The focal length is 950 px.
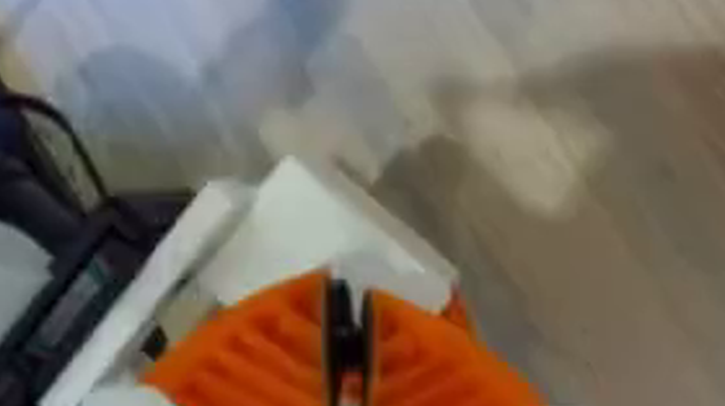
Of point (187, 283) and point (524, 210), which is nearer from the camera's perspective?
point (187, 283)

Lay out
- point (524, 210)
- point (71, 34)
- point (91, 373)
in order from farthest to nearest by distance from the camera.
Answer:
point (71, 34)
point (524, 210)
point (91, 373)

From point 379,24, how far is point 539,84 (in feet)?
0.23

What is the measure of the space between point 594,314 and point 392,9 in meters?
0.15

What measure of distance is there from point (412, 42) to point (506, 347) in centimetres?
13.2

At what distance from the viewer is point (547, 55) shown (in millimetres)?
380

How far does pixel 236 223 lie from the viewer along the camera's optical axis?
0.23 m

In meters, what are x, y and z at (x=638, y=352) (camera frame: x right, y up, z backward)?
(0.111, -0.061, -0.383)

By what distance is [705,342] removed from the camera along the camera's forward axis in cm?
37.7

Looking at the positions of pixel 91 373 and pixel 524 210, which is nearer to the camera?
pixel 91 373

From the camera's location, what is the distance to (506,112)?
0.39 m

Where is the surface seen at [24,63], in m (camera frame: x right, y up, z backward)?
(-0.156, 0.064, -0.435)

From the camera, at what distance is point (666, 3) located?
36.7 centimetres

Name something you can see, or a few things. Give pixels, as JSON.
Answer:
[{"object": "thin dark screw", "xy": [340, 332]}]

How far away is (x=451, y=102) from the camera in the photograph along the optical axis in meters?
0.39

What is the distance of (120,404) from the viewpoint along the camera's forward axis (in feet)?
0.51

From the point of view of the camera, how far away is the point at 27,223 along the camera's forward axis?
0.25m

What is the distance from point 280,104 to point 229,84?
2.5 cm
